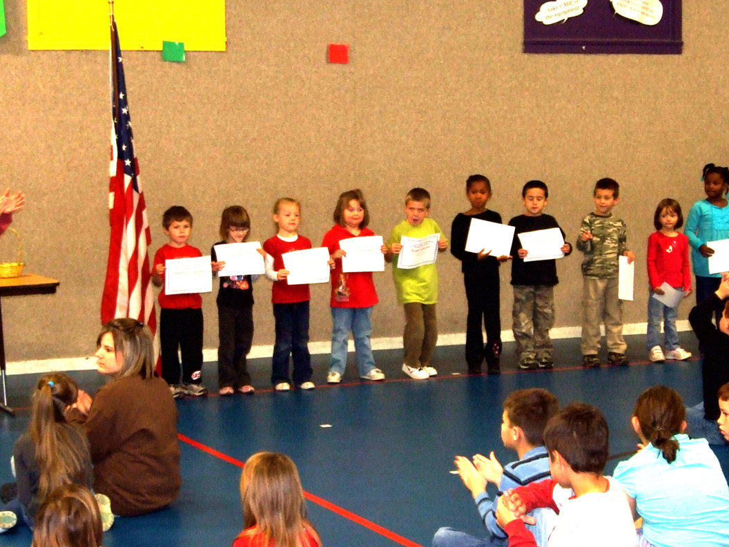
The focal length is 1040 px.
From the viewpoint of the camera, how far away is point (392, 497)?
4914 mm

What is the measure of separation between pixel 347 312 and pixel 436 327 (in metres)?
0.84

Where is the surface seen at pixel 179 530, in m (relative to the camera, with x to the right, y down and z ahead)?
(-0.81, 1.12, 4.54)

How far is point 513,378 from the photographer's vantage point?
7801 mm

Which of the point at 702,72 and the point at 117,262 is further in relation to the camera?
the point at 702,72

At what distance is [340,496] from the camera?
16.2 ft

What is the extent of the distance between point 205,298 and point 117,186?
1.75 metres

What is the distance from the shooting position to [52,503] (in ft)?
8.79

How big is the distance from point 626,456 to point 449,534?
234cm

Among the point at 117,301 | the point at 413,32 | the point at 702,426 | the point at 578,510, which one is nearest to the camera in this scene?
the point at 578,510

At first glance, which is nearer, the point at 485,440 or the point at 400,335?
the point at 485,440

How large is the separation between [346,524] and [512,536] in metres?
1.66

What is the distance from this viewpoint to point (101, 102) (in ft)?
27.4

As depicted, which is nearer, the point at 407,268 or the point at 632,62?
the point at 407,268

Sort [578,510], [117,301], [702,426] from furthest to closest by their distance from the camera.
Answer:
[117,301] → [702,426] → [578,510]

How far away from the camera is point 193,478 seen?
530 cm

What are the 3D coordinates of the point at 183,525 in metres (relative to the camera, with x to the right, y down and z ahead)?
(-0.80, 1.11, 4.60)

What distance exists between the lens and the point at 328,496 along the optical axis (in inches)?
195

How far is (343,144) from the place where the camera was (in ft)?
29.6

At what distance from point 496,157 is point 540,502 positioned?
6496mm

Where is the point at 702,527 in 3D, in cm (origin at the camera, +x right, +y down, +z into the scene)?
(107, 80, 328)

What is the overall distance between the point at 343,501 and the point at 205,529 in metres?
0.68

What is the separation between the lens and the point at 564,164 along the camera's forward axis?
31.6 ft
